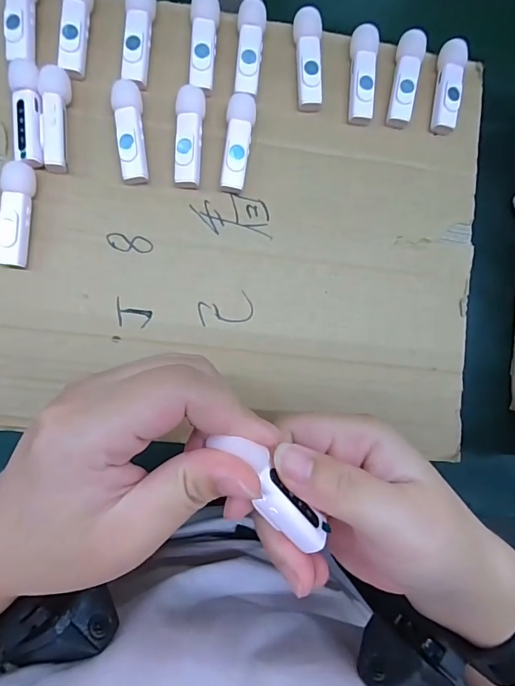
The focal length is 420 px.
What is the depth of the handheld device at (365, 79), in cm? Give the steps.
Edge pixels: (365, 23), (362, 124)
Real span ≈ 7.1 cm
Span in pixels = √((365 − 362)² + (124 − 23)²) = 101 px
Depth = focal length × real span / span in pixels = 420 × 7.1 / 101 = 29.5 cm
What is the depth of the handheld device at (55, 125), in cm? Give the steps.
Edge pixels: (54, 65), (54, 172)
Real span ≈ 7.0 cm
Span in pixels = 172 − 65 = 107 px
Depth = focal length × real span / span in pixels = 420 × 7.0 / 107 = 27.5 cm
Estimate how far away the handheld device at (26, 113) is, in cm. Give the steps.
Edge pixels: (24, 59), (32, 167)
Real span ≈ 6.9 cm
Span in pixels = √((32 − 24)² + (167 − 59)²) = 108 px
Depth = focal length × real span / span in pixels = 420 × 6.9 / 108 = 26.8 cm
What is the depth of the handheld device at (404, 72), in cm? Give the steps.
Edge pixels: (414, 28), (397, 127)
Real span ≈ 7.1 cm
Span in pixels = √((414 − 397)² + (127 − 28)²) = 100 px
Depth = focal length × real span / span in pixels = 420 × 7.1 / 100 = 29.8 cm
